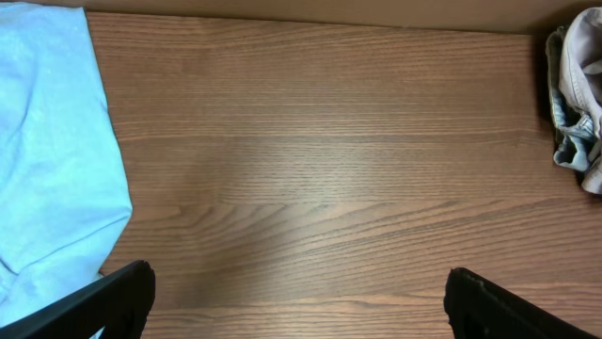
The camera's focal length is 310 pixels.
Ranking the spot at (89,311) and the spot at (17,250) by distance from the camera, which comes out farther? The spot at (17,250).
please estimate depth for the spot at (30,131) About 36 cm.
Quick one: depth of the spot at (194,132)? About 39 cm.
